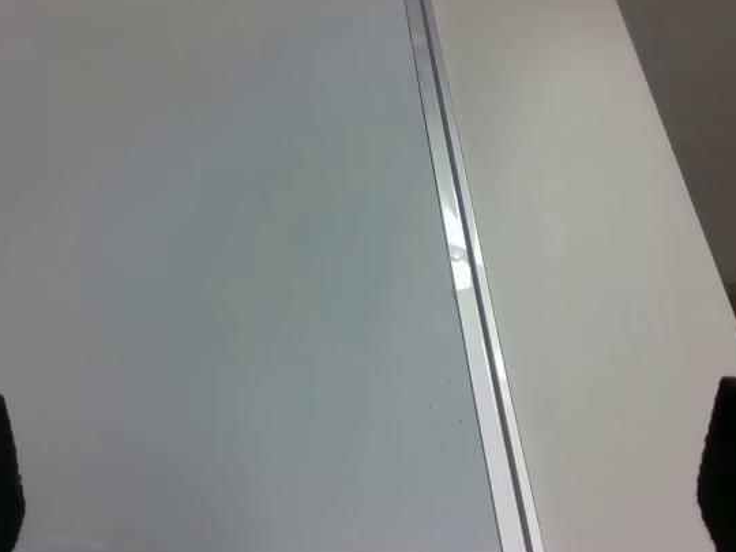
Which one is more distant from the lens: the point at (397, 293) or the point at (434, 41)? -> The point at (434, 41) is the farther one.
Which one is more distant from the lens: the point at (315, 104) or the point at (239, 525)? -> The point at (315, 104) is the farther one.
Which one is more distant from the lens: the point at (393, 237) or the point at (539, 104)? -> The point at (539, 104) is the farther one.
